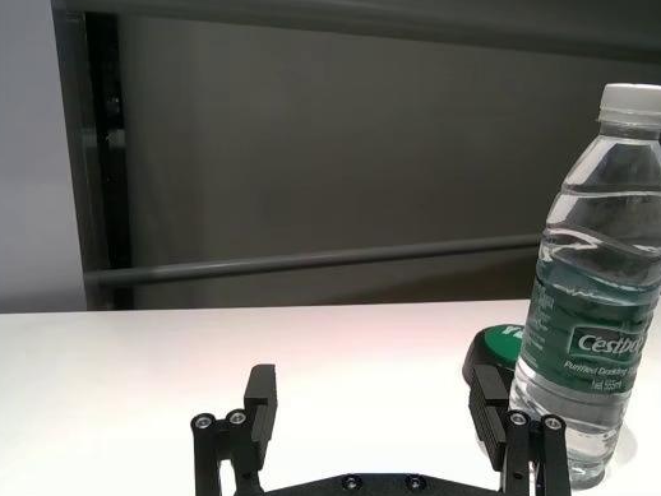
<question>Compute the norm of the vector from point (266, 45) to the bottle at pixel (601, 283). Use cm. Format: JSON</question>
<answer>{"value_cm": 72.5}</answer>
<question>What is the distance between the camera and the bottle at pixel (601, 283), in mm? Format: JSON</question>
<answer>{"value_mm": 250}</answer>
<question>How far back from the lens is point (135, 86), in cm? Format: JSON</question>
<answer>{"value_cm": 80.2}</answer>
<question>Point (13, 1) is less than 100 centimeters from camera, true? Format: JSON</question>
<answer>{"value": true}</answer>
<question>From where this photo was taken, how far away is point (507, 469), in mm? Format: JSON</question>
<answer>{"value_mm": 128}</answer>
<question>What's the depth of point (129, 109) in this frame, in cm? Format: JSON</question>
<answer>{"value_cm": 81.1}</answer>
